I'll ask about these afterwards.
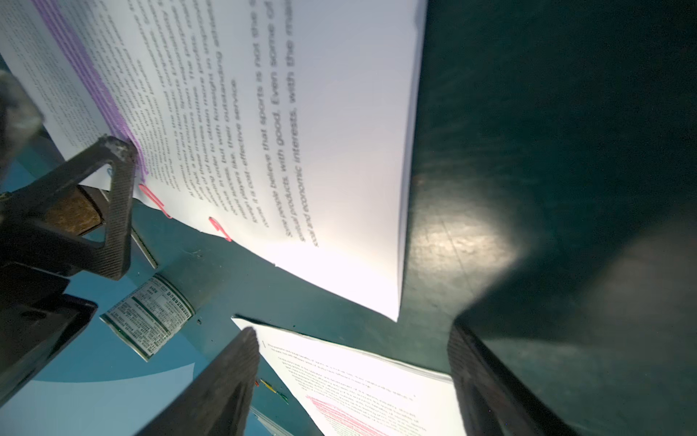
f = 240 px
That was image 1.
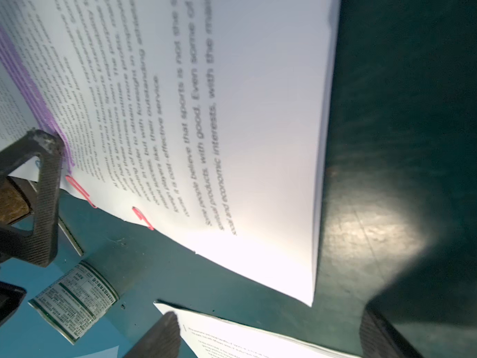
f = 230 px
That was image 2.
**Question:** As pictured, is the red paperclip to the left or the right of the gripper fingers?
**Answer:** Left.

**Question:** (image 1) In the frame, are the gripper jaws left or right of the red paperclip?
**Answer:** Right.

